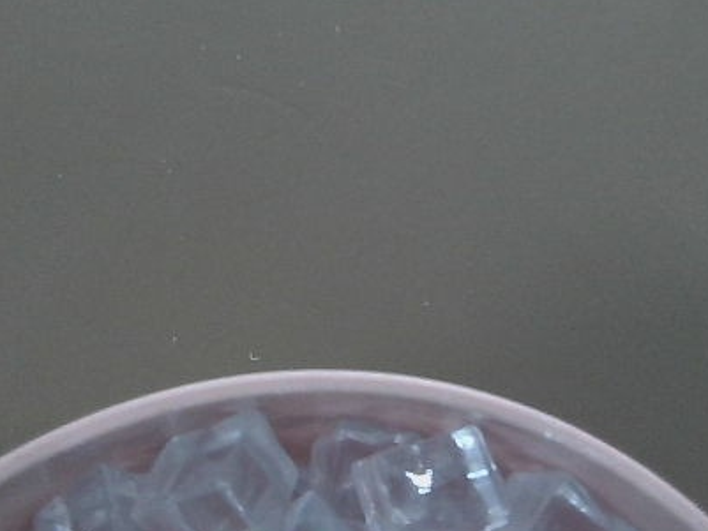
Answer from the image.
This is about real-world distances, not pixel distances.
<question>need distance the point at [572, 410] to the point at [122, 14]</question>
<answer>0.173 m.</answer>
<question>Depth reading at the point at [156, 526]?</question>
<answer>0.157 m.</answer>
<question>The point at [641, 214] from the point at [323, 251], distance?</question>
<answer>0.096 m.</answer>
<question>Work out how far the point at [417, 78] is from the point at [622, 358].</question>
<answer>0.102 m.</answer>
